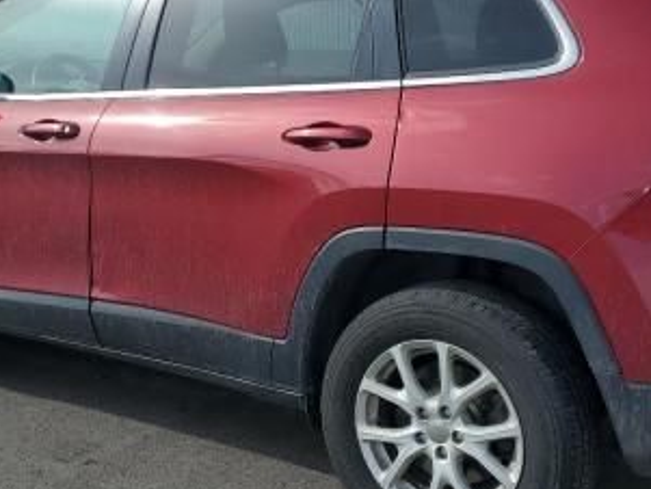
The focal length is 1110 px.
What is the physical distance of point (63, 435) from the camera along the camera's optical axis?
13.1 feet

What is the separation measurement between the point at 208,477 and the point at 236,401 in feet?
2.24

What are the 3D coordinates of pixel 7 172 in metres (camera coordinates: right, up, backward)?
(-1.10, 0.25, -3.84)

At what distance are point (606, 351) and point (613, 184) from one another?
1.38 feet

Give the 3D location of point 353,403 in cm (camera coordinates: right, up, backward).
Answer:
(8, -45, -315)

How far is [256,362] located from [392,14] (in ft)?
3.63

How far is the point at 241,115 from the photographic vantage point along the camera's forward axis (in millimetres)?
3284

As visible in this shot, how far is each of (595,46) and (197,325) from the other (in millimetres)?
1488

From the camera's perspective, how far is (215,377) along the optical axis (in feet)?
11.6

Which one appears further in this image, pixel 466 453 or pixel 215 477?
pixel 215 477

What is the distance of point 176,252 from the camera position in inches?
137

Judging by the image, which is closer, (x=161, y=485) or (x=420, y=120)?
(x=420, y=120)

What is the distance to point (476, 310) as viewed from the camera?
2890 mm

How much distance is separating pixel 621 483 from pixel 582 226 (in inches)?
50.1

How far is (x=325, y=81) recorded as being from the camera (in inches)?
125

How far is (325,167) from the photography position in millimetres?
3083

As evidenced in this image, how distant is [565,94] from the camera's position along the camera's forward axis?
276cm

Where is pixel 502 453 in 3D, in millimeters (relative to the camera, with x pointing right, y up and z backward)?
(481, -566, -3018)

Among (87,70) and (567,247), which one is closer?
(567,247)

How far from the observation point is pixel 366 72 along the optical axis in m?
3.11

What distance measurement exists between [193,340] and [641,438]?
4.65 ft
